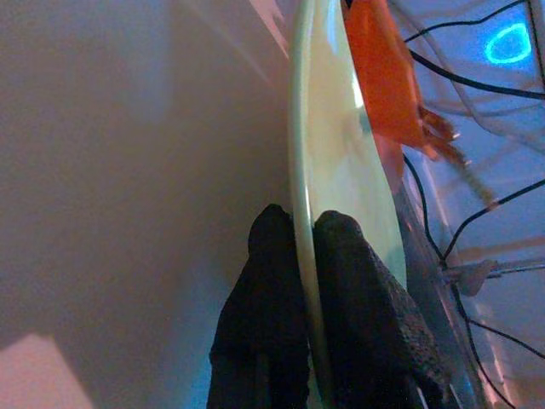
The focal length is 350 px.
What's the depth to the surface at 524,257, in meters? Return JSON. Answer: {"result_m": 0.529}
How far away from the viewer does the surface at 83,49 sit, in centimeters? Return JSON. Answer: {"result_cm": 9.7}
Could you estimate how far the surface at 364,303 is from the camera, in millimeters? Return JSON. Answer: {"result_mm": 62}
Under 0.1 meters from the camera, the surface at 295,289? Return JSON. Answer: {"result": true}
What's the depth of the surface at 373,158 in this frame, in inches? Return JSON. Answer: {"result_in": 8.6}
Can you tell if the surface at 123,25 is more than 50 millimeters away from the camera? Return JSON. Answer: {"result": true}
